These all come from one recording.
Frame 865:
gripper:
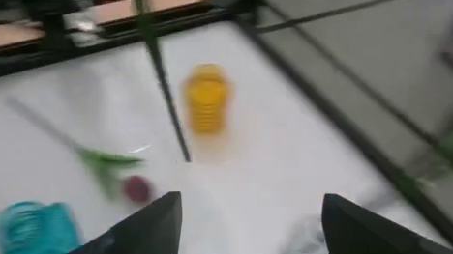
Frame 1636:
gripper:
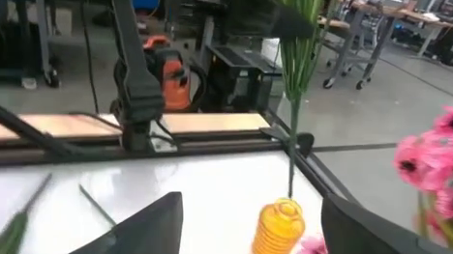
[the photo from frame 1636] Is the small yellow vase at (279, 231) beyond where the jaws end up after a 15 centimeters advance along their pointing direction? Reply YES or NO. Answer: YES
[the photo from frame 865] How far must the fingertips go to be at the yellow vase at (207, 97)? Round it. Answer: 36 centimeters
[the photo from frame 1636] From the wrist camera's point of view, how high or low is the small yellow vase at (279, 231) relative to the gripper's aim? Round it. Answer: down by 22 centimeters
